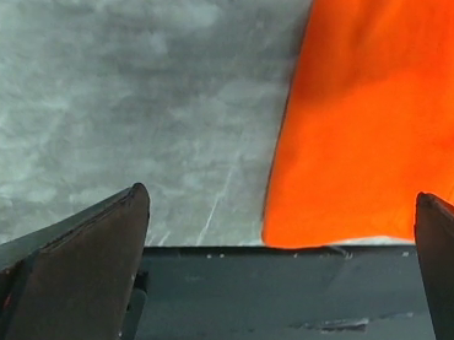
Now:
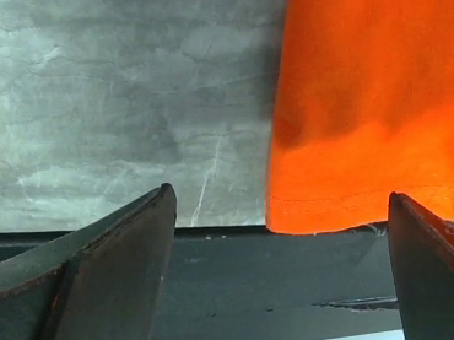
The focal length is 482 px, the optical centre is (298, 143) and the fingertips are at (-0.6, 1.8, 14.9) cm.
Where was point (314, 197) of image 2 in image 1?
[302, 216]
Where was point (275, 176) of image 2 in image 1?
[273, 197]
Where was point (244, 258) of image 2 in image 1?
[235, 277]
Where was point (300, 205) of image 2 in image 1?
[291, 222]
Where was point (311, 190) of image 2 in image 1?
[300, 210]
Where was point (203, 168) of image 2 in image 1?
[215, 192]
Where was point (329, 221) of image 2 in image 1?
[312, 237]
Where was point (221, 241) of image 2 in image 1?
[219, 259]
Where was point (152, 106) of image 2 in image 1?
[187, 138]
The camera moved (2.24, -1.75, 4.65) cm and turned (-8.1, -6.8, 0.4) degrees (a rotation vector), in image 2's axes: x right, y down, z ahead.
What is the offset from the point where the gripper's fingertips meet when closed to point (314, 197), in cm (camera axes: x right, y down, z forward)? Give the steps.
Same point in image 1: (302, 216)
Lens distortion: small
With the camera's turn undone = (302, 216) rotated by (8.1, 6.8, -0.4) degrees = (360, 147)
Parallax in y = 147 − 197 = -50 px
Pixels from centre = 147 − 143 = 4 px
Depth = (focal length × move down − pixels from centre × move ahead) ÷ parallax = (482 × (-1.75) − 4 × 4.65) ÷ (-50) = (-843.5 − 18.6) ÷ (-50) = -862.1 ÷ (-50) = 17.2 cm
Right of the camera = (x − centre x) × depth ÷ focal length = (314 − 298) × 17.2 ÷ 482 = 0.6 cm
Down from the camera = (y − centre y) × depth ÷ focal length = (197 − 143) × 17.2 ÷ 482 = 1.9 cm
Offset = (right, down, depth) − fingertips = (0.6, 1.9, 17.2) − (-0.6, 1.8, 14.9) = (1.2, 0.1, 2.3) cm
Between the fingers? no
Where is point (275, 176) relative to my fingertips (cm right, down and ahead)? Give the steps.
Same point in image 1: (273, 197)
Lens distortion: small
With the camera's turn undone = (273, 197) rotated by (8.1, 6.8, -0.4) degrees = (330, 129)
Parallax in x = 330 − 275 = 55 px
Pixels from centre = 330 − 298 = 32 px
Depth = (focal length × move right − pixels from centre × move ahead) ÷ parallax = (482 × 2.24 − 32 × 4.65) ÷ 55 = (1079.68 − 148.8) ÷ 55 = 930.88 ÷ 55 = 16.9 cm
Right of the camera = (x − centre x) × depth ÷ focal length = (275 − 298) × 16.9 ÷ 482 = -0.8 cm
Down from the camera = (y − centre y) × depth ÷ focal length = (176 − 143) × 16.9 ÷ 482 = 1.2 cm
Offset = (right, down, depth) − fingertips = (-0.8, 1.2, 16.9) − (-0.6, 1.8, 14.9) = (-0.2, -0.6, 2.0) cm
Between the fingers? no
